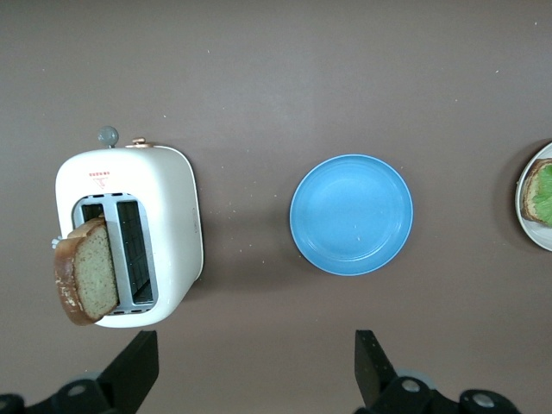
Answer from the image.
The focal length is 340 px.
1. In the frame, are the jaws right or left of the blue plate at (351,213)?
left
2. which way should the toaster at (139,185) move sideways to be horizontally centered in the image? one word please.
right
